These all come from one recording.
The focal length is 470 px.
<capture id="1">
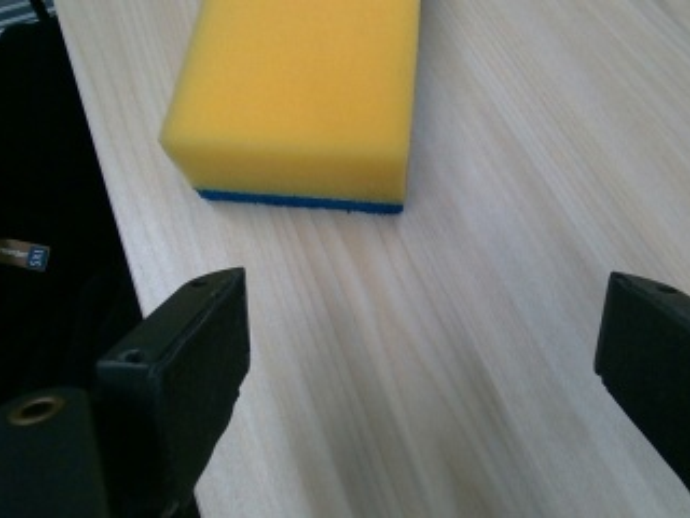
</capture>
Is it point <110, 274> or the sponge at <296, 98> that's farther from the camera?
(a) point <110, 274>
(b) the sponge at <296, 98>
a
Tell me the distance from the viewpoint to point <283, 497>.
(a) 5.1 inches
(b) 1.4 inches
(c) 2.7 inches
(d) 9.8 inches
a
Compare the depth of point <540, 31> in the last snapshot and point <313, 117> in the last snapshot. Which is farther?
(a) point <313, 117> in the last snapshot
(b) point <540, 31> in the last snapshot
b
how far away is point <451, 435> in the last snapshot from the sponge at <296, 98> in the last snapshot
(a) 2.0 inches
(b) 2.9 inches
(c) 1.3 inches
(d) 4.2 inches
d
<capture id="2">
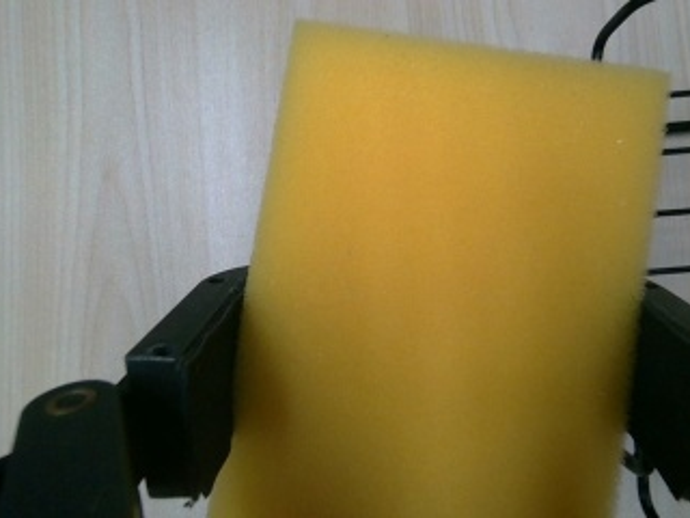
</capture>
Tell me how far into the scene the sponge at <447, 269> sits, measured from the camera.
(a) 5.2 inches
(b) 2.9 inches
b
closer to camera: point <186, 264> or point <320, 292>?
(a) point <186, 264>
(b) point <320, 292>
b
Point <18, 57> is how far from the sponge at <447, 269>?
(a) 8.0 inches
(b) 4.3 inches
a
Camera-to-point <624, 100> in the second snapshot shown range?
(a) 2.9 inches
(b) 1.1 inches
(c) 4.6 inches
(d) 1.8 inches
a
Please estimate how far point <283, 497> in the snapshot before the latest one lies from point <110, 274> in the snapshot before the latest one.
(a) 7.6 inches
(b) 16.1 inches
a
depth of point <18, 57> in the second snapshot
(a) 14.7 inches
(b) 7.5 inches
b
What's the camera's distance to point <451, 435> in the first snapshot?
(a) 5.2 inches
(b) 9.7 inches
a
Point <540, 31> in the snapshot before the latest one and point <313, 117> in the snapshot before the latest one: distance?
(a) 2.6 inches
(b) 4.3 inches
b
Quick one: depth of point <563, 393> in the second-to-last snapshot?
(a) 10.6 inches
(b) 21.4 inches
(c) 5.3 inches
c
